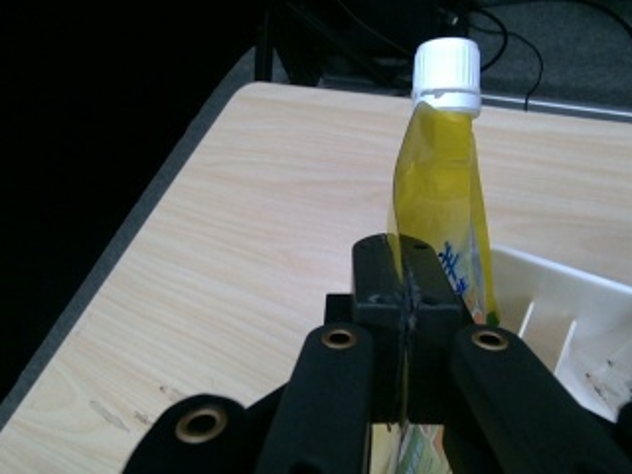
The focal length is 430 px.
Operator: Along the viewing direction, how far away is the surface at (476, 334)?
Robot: Approximately 7.0 cm
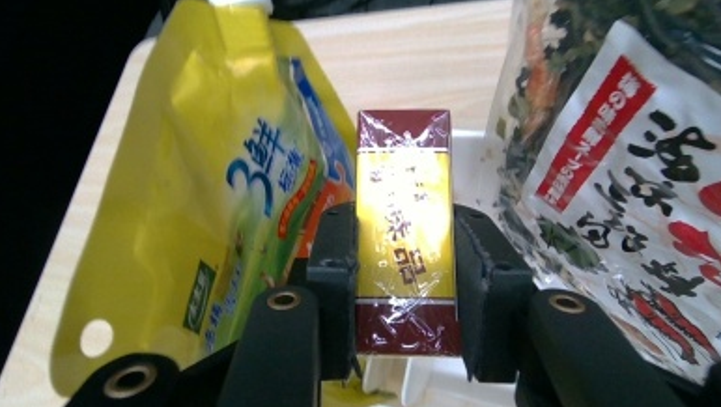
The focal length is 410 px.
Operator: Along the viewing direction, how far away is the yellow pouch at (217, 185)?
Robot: Approximately 12.0 cm
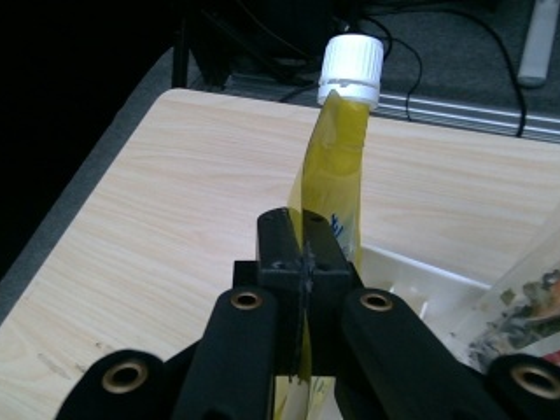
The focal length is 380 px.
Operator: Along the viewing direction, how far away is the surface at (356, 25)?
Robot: Approximately 139.1 cm
